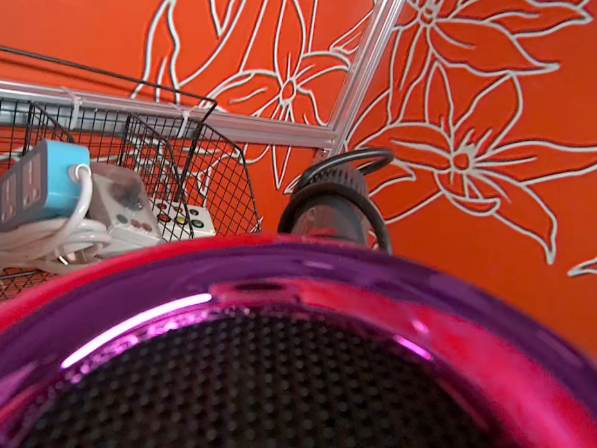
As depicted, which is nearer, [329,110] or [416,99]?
[416,99]

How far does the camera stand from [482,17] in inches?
28.44

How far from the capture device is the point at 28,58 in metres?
0.462

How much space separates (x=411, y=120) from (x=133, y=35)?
0.467 metres

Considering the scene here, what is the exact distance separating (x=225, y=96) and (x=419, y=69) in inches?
13.05

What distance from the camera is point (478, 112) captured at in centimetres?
72.9

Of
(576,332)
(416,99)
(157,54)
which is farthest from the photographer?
(416,99)

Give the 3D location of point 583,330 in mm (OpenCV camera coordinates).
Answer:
(405, 145, 668)

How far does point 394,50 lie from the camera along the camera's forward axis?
78.7 centimetres

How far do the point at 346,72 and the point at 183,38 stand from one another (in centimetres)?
35.6

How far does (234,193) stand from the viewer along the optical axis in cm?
81.8

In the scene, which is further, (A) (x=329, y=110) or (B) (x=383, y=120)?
(A) (x=329, y=110)

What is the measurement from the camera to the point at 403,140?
78.0 cm

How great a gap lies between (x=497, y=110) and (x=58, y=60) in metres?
0.631

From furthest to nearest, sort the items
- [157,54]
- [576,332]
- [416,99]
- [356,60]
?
[356,60]
[416,99]
[576,332]
[157,54]

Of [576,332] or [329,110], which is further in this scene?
[329,110]

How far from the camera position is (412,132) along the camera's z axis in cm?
77.3

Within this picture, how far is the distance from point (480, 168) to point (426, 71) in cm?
17.6

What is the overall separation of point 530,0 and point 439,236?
13.86 inches

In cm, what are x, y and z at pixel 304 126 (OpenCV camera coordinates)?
(0.7, -17.7, 85.7)

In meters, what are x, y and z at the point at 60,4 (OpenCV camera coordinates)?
(-0.269, -0.230, 0.463)

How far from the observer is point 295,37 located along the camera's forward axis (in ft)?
2.526

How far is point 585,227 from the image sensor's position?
66.5cm
